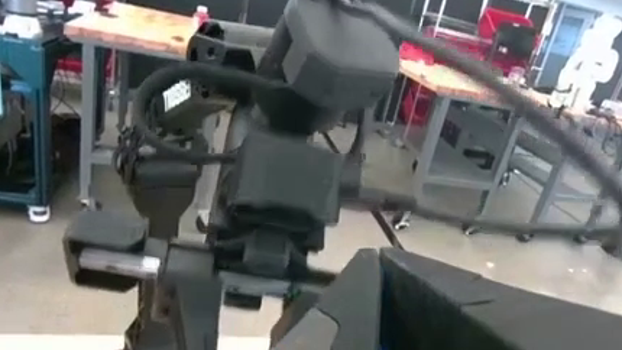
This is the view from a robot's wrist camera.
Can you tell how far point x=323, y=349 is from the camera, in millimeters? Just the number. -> 62
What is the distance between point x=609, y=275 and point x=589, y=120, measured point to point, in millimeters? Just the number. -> 1110
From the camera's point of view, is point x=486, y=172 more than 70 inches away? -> yes
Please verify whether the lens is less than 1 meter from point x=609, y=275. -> no
